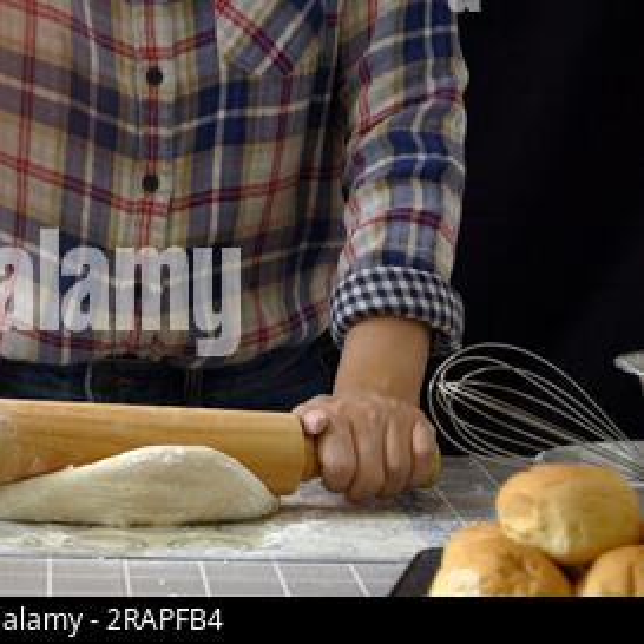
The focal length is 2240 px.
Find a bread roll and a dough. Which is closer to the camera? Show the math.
Bread roll: at (569, 510), depth ≈ 118.3 cm
Dough: at (135, 491), depth ≈ 141.8 cm
Comparison: 118.3 < 141.8
Closer: bread roll
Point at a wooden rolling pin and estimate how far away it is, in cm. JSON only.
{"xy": [114, 432], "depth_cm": 145.2}
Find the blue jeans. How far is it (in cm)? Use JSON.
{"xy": [83, 380], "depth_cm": 171.0}
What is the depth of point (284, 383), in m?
1.788
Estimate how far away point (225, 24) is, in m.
1.721
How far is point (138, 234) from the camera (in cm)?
172.6
